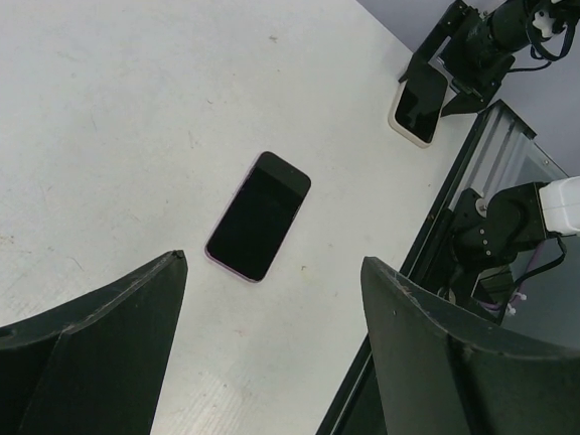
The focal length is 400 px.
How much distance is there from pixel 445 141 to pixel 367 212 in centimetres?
20.1

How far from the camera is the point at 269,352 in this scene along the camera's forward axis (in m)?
0.41

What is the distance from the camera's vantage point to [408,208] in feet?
1.76

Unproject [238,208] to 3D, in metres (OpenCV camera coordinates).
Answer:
(-0.057, -0.009, 0.434)

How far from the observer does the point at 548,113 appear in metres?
0.66

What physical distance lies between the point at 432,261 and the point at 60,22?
0.52 meters

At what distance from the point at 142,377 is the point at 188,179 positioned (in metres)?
0.34

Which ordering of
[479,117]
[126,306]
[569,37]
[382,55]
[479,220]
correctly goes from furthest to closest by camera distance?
[479,117] > [382,55] > [479,220] > [569,37] > [126,306]

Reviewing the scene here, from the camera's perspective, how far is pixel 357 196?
20.03 inches

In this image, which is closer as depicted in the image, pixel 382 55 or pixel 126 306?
pixel 126 306

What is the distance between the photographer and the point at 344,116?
541 millimetres

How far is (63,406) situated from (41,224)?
13.66 inches

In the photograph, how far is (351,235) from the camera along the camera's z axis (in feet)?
1.60

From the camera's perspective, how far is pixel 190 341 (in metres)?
0.38

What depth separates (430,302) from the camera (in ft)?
0.32

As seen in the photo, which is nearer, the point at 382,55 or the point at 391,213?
the point at 391,213

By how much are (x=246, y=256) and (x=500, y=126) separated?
51.4 cm

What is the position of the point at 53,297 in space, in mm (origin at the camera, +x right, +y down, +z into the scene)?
(-210, 71, 346)

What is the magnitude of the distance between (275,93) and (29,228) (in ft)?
1.03

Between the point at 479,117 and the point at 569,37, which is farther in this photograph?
the point at 479,117

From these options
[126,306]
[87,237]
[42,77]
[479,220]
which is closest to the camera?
[126,306]

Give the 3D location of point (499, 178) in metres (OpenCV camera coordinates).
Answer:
(0.334, -0.062, 0.629)

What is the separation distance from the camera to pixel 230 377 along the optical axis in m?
0.39
